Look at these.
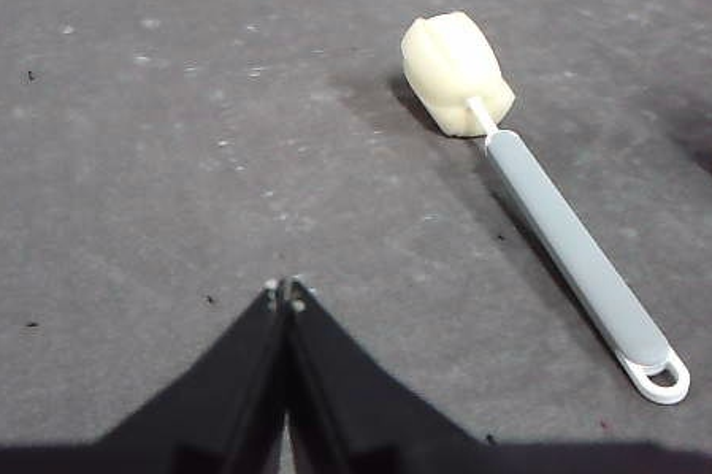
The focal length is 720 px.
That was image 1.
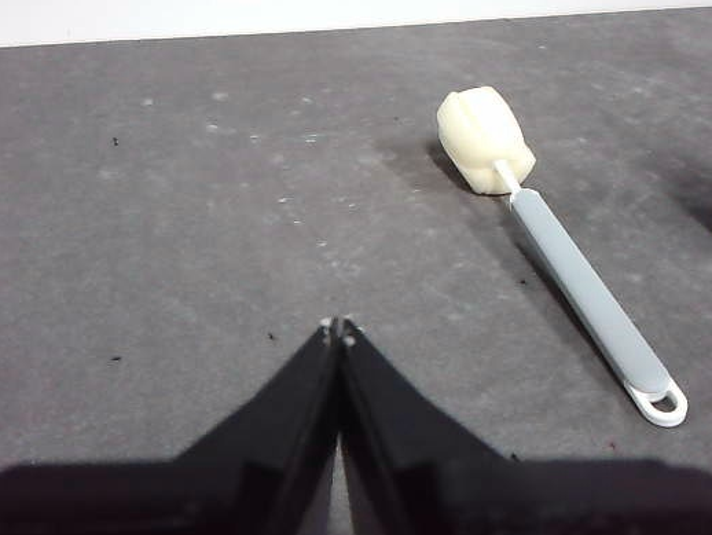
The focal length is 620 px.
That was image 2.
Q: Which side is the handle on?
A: right
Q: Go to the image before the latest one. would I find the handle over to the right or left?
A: right
